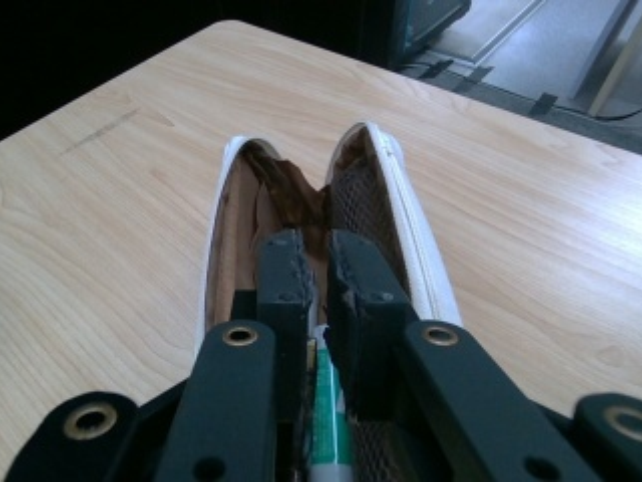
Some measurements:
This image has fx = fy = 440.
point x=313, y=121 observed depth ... 40.3 centimeters.
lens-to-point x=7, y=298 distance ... 28.4 centimeters.
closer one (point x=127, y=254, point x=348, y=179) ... Point x=348, y=179.
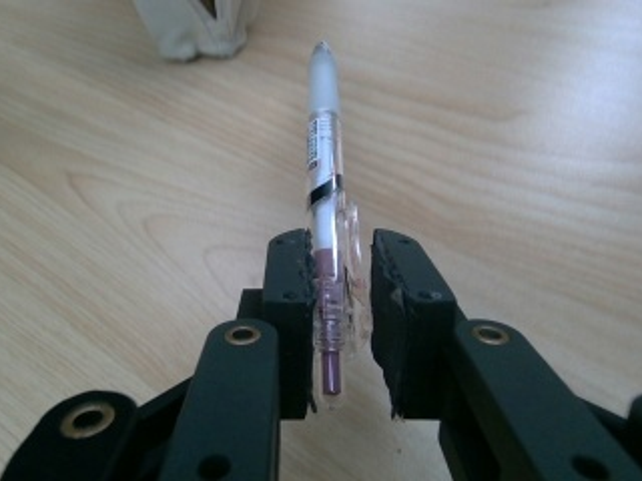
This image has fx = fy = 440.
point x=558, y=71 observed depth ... 20.9 centimeters.
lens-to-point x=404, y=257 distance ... 8.9 centimeters.
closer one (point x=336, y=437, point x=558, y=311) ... Point x=336, y=437.
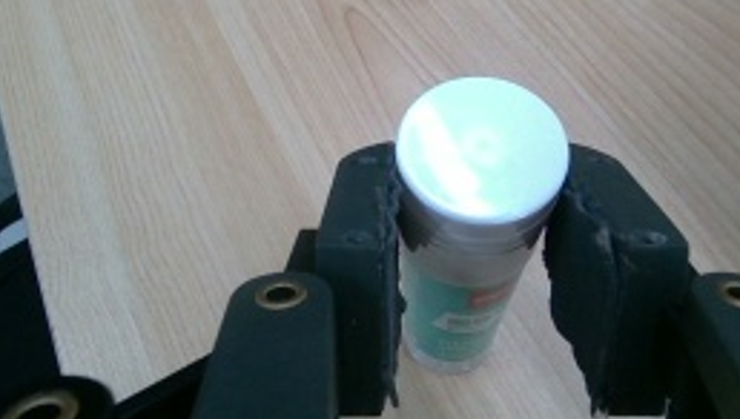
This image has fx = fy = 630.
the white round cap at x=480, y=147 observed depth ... 8.9 centimeters.
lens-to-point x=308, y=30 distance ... 23.0 centimeters.
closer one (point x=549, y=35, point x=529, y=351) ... Point x=529, y=351.
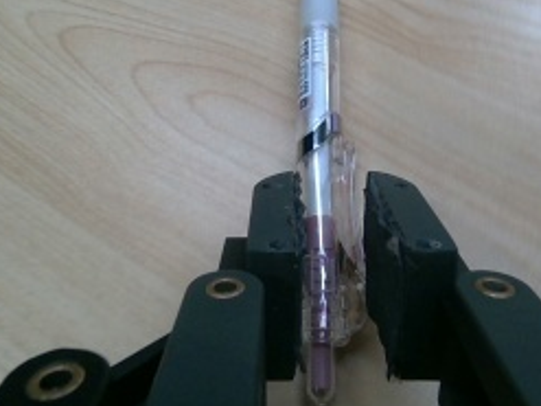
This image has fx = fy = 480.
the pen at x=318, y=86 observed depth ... 11.1 centimeters.
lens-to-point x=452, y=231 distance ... 11.5 centimeters.
